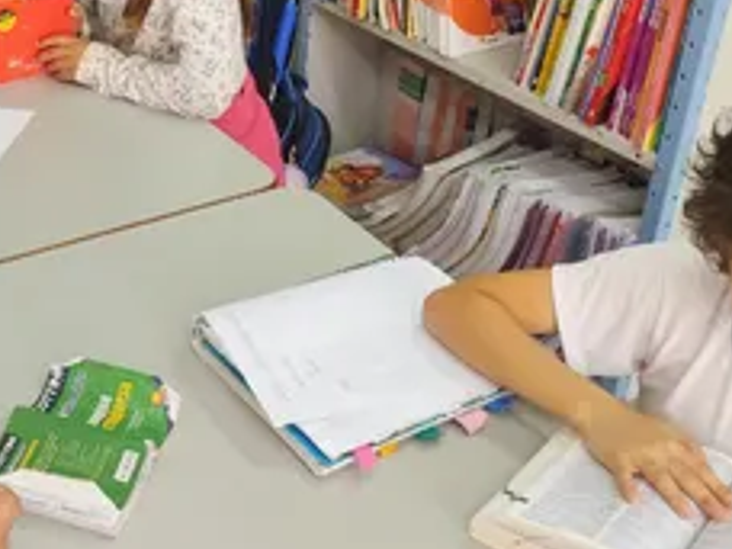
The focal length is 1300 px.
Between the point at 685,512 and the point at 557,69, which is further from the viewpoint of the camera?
the point at 557,69

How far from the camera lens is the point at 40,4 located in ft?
5.43

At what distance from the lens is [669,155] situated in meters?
1.95

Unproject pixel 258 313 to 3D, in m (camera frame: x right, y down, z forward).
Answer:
(-0.09, 0.03, 1.15)

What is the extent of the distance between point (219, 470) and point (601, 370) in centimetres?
40

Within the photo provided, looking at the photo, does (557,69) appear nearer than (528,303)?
No

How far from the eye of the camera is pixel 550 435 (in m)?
1.09

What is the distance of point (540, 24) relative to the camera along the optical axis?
2094 millimetres

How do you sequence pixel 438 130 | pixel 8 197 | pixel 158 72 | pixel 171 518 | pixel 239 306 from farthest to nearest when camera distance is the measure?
pixel 438 130, pixel 158 72, pixel 8 197, pixel 239 306, pixel 171 518

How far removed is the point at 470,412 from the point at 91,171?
58 centimetres

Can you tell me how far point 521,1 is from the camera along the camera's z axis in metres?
2.29

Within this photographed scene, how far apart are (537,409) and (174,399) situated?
29 centimetres

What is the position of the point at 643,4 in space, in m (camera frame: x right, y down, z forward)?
(0.38, -0.38, 1.92)

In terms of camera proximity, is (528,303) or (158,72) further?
(158,72)

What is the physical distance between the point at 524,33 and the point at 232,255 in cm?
109

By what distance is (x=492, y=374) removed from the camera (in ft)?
3.64

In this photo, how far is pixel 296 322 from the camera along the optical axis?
1148mm

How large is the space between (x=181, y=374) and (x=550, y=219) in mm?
1201

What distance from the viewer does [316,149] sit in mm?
2130

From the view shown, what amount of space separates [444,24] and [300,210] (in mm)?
949

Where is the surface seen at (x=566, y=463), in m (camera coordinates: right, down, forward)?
(0.14, 0.14, 1.02)

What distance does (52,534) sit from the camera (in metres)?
0.95

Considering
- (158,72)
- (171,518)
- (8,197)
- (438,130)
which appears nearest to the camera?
(171,518)
